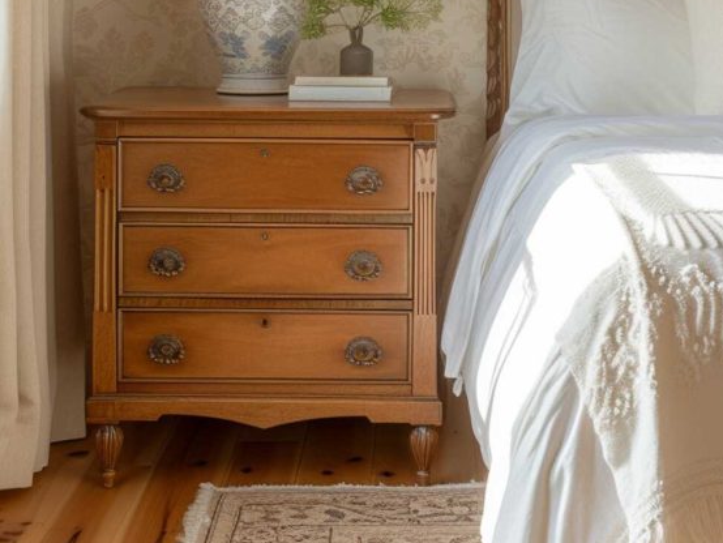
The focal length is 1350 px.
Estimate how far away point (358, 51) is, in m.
2.988
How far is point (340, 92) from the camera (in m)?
2.742
